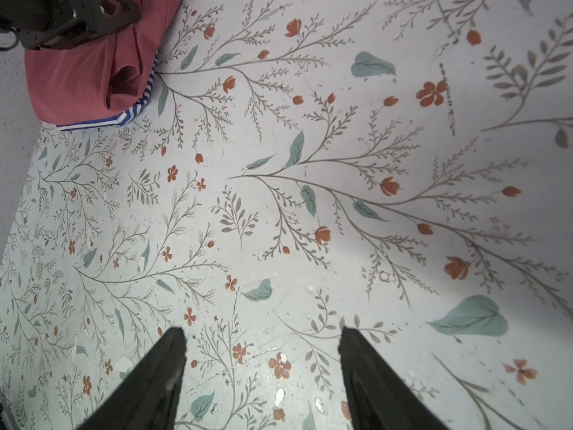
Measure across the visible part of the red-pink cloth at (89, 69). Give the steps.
True size ≈ 21.7 cm
Endpoints: (34, 110), (179, 4)
Size in the image = √((179 − 34)² + (110 − 4)²) = 180 px
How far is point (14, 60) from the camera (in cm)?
47.3
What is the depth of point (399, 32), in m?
0.174
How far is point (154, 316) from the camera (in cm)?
25.0
